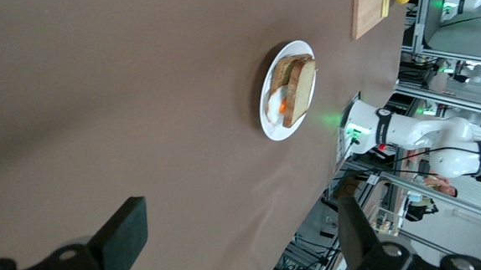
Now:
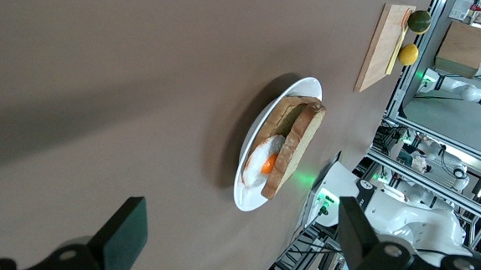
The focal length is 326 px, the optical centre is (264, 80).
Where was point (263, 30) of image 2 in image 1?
[251, 21]
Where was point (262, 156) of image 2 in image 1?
[277, 101]
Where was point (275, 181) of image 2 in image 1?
[289, 115]
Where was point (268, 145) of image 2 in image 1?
[278, 93]
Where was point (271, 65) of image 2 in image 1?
[265, 41]
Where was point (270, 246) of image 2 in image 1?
[315, 174]
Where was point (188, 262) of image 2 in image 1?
[248, 180]
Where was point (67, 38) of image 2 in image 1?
[149, 59]
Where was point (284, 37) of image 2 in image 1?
[268, 20]
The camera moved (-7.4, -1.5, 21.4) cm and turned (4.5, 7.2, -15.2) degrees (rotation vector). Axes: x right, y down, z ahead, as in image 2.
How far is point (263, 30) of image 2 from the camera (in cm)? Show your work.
In image 1: (251, 21)
Lens distortion: small
Corrected for the turn = (251, 21) rotated by (-4.5, -7.2, 15.2) degrees = (223, 40)
Shift in x = 223 - 263 = -40 px
Pixels from centre = 223 - 264 = -41 px
Depth = (focal length * move right - pixels from centre * move ahead) / shift = (326 * (-7.4) - (-41) * 21.4) / (-40) = (-2412.4 - (-877.4)) / (-40) = -1535 / (-40) = 38.4 cm
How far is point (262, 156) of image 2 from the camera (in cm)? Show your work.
In image 1: (277, 101)
Lens distortion: small
Corrected for the turn = (277, 101) rotated by (-4.5, -7.2, 15.2) degrees = (227, 124)
Shift in x = 227 - 262 = -35 px
Pixels from centre = 227 - 264 = -37 px
Depth = (focal length * move right - pixels from centre * move ahead) / shift = (326 * (-7.4) - (-37) * 21.4) / (-35) = (-2412.4 - (-791.8)) / (-35) = -1620.6 / (-35) = 46.3 cm
